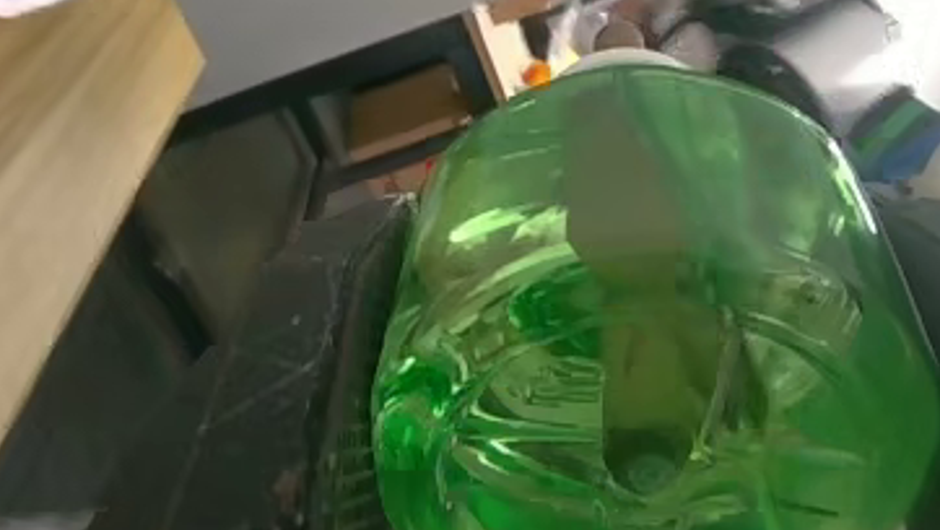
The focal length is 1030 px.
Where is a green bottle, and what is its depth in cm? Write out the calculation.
Location: (658, 403)
Opposite edges: (399, 296), (939, 428)
Size in the image = √((939 - 399)² + (428 - 296)²) = 556 px
True size ≈ 4.1 cm
Distance = focal length × true size / size in the image = 1030 × 4.1 / 556 = 7.6 cm
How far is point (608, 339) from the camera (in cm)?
7.4
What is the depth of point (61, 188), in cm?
40.0
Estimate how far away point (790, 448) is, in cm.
7.6
